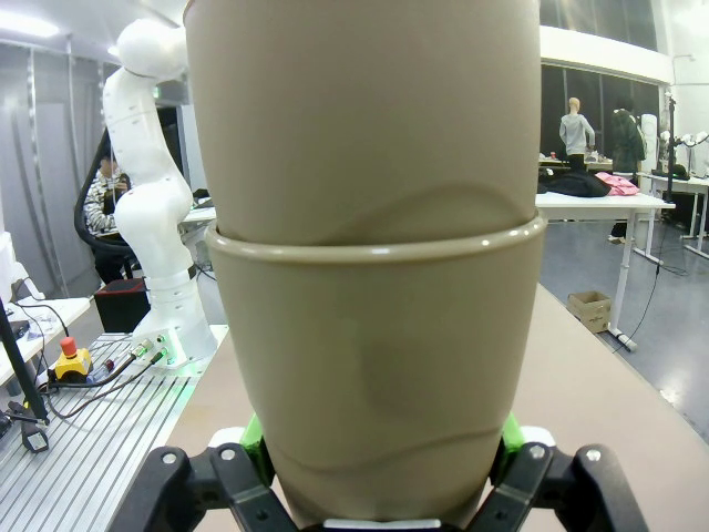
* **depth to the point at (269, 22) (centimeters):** 5.2
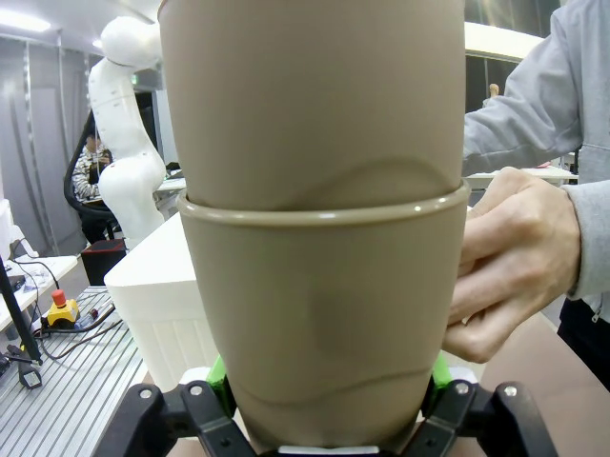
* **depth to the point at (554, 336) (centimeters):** 40.7
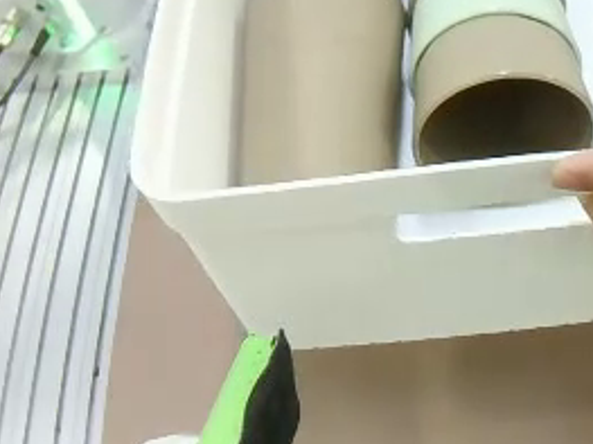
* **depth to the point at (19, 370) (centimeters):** 73.4
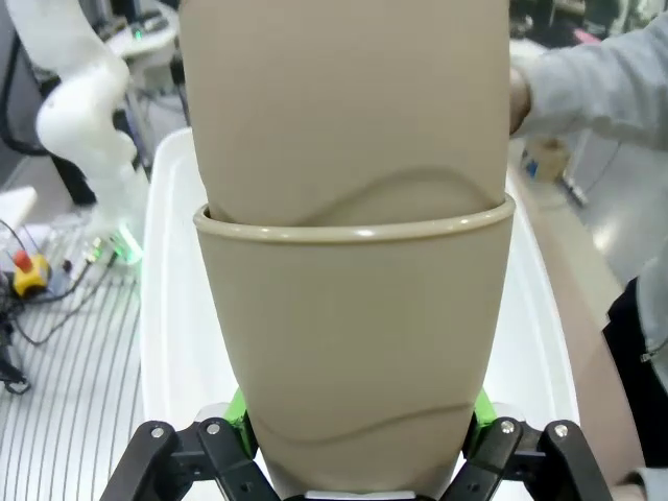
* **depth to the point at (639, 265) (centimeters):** 167.9
